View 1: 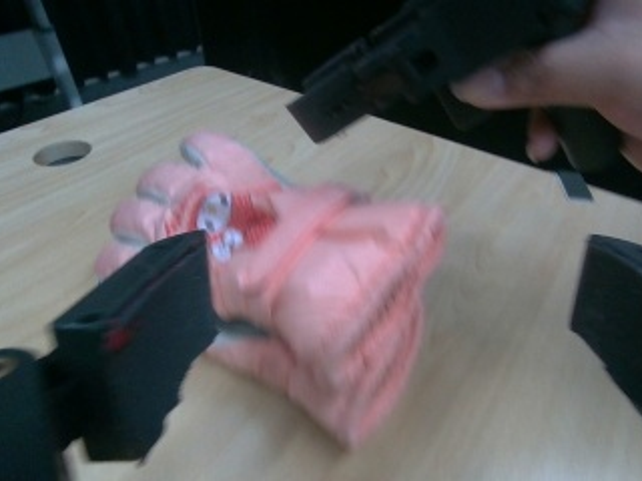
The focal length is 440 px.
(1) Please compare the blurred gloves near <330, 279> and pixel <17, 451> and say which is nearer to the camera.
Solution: Pixel <17, 451>
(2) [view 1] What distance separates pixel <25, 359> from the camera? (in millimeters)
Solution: Approximately 65 millimetres
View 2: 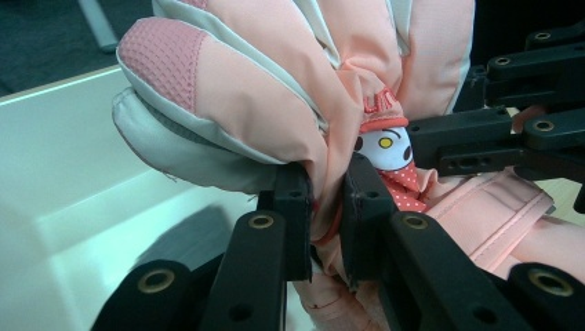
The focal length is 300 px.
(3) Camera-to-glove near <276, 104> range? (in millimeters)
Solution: Approximately 80 millimetres
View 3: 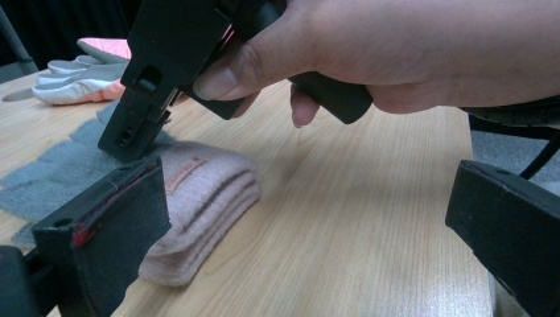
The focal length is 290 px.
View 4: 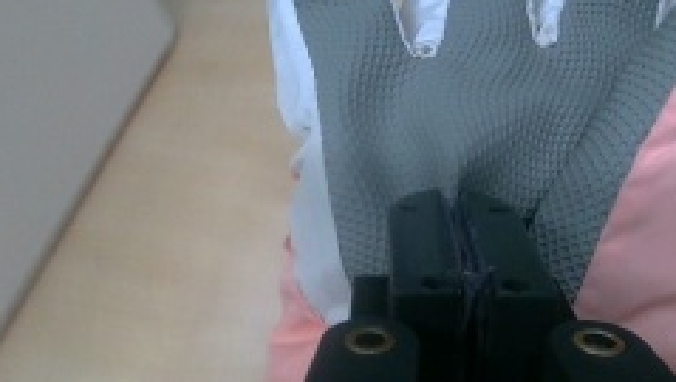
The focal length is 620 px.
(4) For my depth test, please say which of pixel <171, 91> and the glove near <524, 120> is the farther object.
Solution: Pixel <171, 91>
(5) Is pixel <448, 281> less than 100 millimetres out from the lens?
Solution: Yes
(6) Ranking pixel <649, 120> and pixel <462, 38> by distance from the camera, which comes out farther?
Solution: Pixel <462, 38>
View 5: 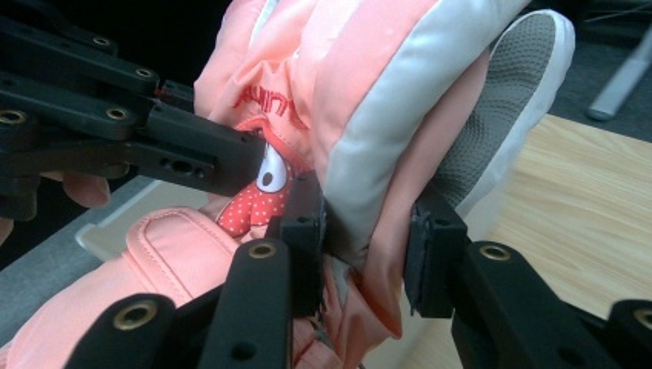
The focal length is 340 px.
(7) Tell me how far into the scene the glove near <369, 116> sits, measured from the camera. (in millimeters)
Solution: Approximately 70 millimetres
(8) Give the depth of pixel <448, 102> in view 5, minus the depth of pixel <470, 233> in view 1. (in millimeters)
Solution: -261 millimetres
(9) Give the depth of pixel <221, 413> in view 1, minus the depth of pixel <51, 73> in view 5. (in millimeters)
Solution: 118 millimetres
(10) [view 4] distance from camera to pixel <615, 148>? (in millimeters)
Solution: Approximately 120 millimetres
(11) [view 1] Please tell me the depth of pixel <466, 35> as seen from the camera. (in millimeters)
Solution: Approximately 160 millimetres
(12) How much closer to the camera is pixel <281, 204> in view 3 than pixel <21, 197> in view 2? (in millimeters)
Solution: 83 millimetres
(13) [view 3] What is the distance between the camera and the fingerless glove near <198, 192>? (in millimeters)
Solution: Approximately 147 millimetres
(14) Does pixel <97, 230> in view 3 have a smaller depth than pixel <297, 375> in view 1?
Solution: Yes
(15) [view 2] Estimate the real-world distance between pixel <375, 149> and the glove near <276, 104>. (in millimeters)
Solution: Approximately 34 millimetres
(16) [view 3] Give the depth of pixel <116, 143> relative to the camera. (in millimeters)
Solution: Approximately 161 millimetres
